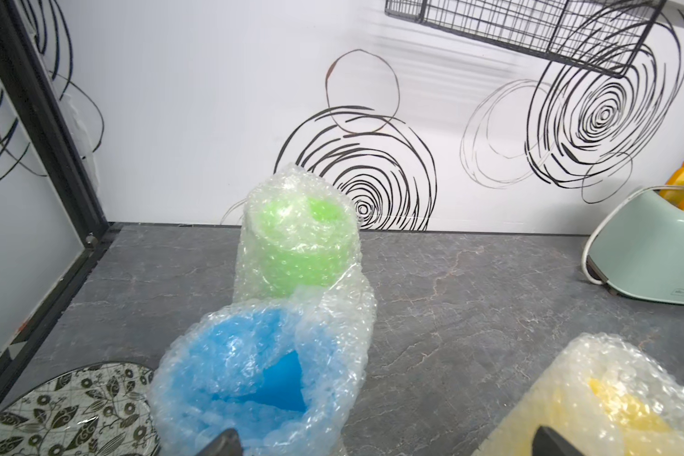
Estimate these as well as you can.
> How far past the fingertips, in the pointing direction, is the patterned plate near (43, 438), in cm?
8.6 centimetres
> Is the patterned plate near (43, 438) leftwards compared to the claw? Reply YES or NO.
YES
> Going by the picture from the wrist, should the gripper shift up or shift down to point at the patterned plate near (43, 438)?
down
